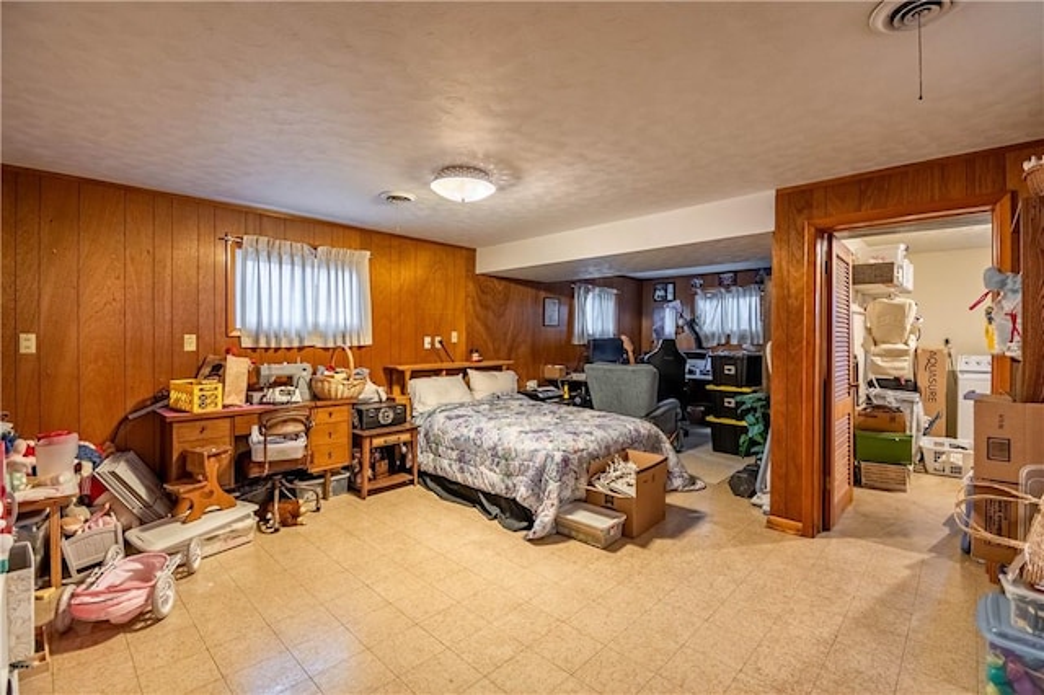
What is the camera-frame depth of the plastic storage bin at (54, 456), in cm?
252.0
